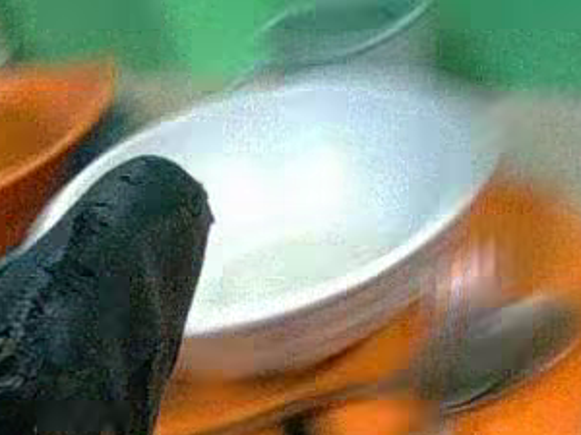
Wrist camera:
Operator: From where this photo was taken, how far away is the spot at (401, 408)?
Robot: Close to 0.256 m.
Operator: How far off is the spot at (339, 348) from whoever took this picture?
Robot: The depth is 0.273 m.
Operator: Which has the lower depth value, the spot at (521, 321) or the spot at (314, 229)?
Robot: The spot at (521, 321) is the nearer one.
